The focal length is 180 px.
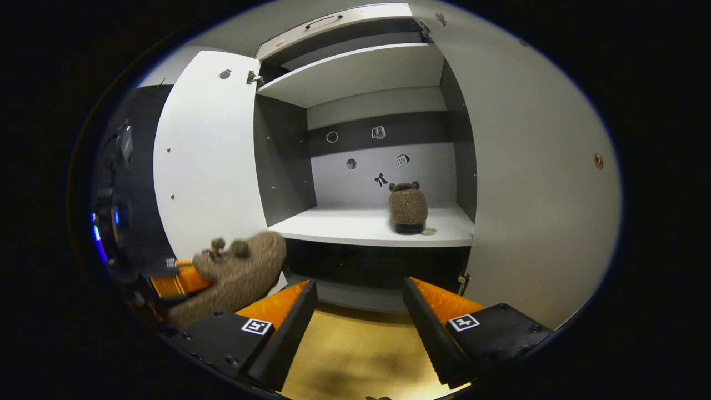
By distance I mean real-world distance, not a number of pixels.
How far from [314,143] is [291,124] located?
121 mm

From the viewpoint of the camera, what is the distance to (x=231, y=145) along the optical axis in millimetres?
303

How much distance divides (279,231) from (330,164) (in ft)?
1.084

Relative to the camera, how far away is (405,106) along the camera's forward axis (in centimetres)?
46.7

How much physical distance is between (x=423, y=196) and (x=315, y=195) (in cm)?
44.2

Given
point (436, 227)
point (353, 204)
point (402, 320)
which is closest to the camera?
point (436, 227)

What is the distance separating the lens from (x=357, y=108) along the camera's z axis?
0.518 meters

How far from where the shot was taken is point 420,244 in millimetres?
281

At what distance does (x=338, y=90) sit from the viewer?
463mm

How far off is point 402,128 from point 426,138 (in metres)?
0.082

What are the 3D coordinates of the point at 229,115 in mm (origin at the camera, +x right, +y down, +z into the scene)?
(-299, -235, 278)

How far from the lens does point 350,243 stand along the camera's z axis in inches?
13.00

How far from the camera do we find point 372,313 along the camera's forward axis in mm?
438

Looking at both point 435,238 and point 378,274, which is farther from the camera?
point 378,274

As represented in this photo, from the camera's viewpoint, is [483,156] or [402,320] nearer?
[483,156]

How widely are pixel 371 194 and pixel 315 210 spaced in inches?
7.87

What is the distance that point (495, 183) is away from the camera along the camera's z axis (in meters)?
0.172

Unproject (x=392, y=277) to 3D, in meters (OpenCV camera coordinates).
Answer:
(0.100, 0.230, 0.448)

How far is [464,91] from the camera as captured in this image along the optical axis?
0.189 m

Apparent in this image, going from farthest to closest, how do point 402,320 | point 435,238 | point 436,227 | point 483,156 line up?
point 402,320 → point 436,227 → point 435,238 → point 483,156

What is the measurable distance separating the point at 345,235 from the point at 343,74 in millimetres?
472

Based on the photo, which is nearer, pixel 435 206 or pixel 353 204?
pixel 435 206

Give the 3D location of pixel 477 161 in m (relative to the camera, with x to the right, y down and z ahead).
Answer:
(0.186, -0.075, 0.219)
